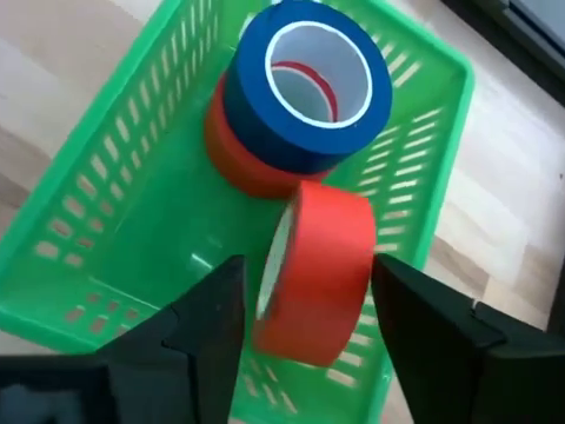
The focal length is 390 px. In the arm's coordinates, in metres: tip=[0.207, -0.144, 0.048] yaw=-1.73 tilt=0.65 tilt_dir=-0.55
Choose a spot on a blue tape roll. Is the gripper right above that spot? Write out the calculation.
Blue tape roll: pixel (312, 81)
Where the gripper would land: (318, 275)
Error right in the image ≈ 0.007 m
Error up in the image ≈ 0.076 m
Image right, in the arm's axes = (cos(yaw), sin(yaw)) = (cos(-1.73), sin(-1.73)) = (-0.159, -0.987)
Image up, in the arm's axes = (-sin(yaw), cos(yaw)) = (0.987, -0.159)
Move = error right · image right + error up · image up = 0.007 · (-0.159, -0.987) + 0.076 · (0.987, -0.159) = (0.074, -0.019) m
New position = tip + move = (0.207, -0.144) + (0.074, -0.019) = (0.281, -0.163) m
Distance to move = √(0.074² + (-0.019)²) = 0.076 m
Lined up (within 0.02 m)? 0.076 ≥ 0.02, so no
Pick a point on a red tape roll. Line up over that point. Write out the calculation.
Red tape roll: pixel (318, 277)
Where the gripper would land: (318, 275)
Error right in the image ≈ -0.002 m
Error up in the image ≈ 0.000 m
Image right, in the arm's axes = (cos(yaw), sin(yaw)) = (cos(-1.73), sin(-1.73)) = (-0.159, -0.987)
Image up, in the arm's axes = (-sin(yaw), cos(yaw)) = (0.987, -0.159)
Move = error right · image right + error up · image up = -0.002 · (-0.159, -0.987) + 0.000 · (0.987, -0.159) = (0.000, 0.002) m
New position = tip + move = (0.207, -0.144) + (0.000, 0.002) = (0.207, -0.142) m
Distance to move = √(0.000² + 0.002²) = 0.002 m
Already lined up (within 0.02 m)? 0.002 < 0.02, so yes
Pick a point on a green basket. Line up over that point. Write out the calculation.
Green basket: pixel (84, 254)
Where the gripper would land: (318, 275)
Error right in the image ≈ -0.071 m
Error up in the image ≈ 0.008 m
Image right, in the arm's axes = (cos(yaw), sin(yaw)) = (cos(-1.73), sin(-1.73)) = (-0.159, -0.987)
Image up, in the arm's axes = (-sin(yaw), cos(yaw)) = (0.987, -0.159)
Move = error right · image right + error up · image up = -0.071 · (-0.159, -0.987) + 0.008 · (0.987, -0.159) = (0.019, 0.069) m
New position = tip + move = (0.207, -0.144) + (0.019, 0.069) = (0.226, -0.075) m
Distance to move = √(0.019² + 0.069²) = 0.072 m
Already lined up (within 0.02 m)? 0.072 ≥ 0.02, so no
